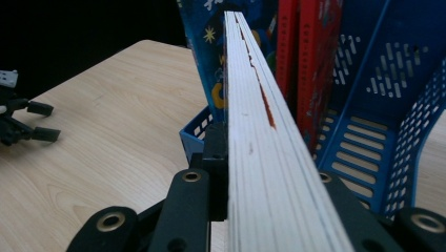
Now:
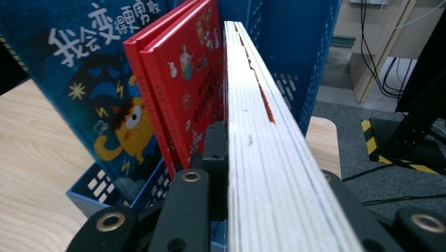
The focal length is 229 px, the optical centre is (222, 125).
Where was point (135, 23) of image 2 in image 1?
out of view
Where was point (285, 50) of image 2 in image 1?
[420, 14]
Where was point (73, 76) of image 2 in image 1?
[209, 19]
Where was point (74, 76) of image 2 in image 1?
[209, 19]
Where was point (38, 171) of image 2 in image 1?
[142, 119]
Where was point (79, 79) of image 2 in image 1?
[212, 24]
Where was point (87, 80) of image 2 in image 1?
[217, 26]
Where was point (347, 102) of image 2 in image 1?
out of view
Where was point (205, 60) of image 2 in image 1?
[333, 15]
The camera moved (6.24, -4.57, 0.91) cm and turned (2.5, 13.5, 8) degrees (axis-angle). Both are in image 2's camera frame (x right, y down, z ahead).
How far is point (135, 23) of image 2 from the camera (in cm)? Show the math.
Same point in image 1: out of view, so can't triangulate
Depth: about 28.7 cm
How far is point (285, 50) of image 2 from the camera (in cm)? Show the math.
Same point in image 1: (420, 14)
Lens distortion: small
Corrected for the turn = (420, 14) rotated by (-2.5, -13.5, -8) degrees = (325, 22)
Disparity in x = 325 - 285 = 40 px
Pixels from centre = 325 - 222 = 103 px
Depth = (focal length * move right - pixels from centre * move ahead) / disparity = (229 * 6.24 - 103 * 0.91) / 40 = (1428.96 - 93.73) / 40 = 1335.23 / 40 = 33.4 cm
